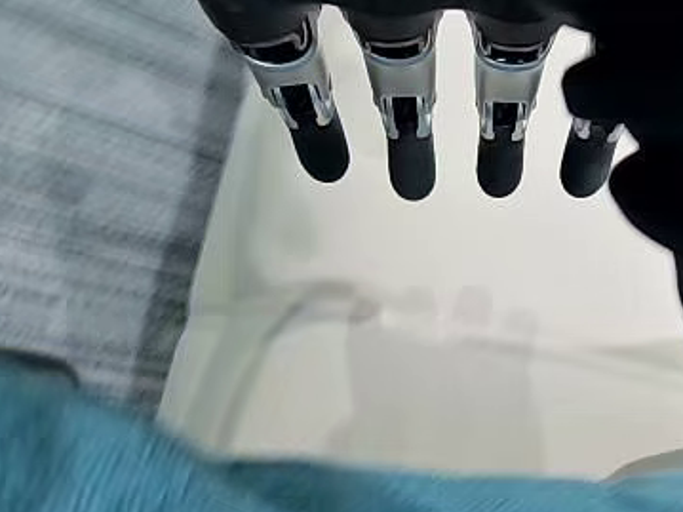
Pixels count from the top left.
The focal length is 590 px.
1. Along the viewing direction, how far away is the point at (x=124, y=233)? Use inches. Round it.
~33 inches
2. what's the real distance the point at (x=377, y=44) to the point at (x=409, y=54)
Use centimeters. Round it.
~1 centimeter
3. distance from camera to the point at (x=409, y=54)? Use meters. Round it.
~0.16 meters
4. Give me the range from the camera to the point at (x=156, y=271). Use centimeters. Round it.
~83 centimeters
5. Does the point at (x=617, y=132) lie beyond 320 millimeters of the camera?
no
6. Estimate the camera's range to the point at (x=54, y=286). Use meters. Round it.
~0.79 meters
